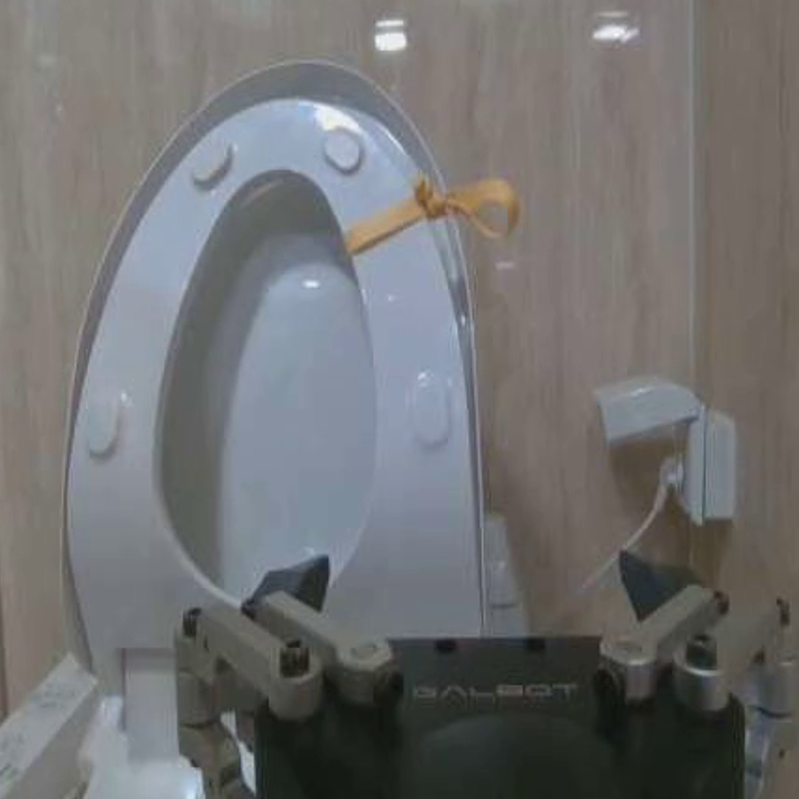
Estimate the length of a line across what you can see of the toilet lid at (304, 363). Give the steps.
Real size ~ 37.4 cm
Edge pixels: (75, 376), (472, 354)
Size in the image = sqrt((472 - 75)**2 + (376 - 354)**2) = 398 px
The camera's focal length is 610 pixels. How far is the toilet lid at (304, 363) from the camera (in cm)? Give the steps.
Distance from the camera = focal length * real size / size in the image = 610 * 37.4 / 398 = 57.3 cm
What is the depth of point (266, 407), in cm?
60.7
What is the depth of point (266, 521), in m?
0.594
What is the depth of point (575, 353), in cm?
86.1
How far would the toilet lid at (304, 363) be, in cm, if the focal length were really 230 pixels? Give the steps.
Distance from the camera = focal length * real size / size in the image = 230 * 37.4 / 398 = 21.6 cm
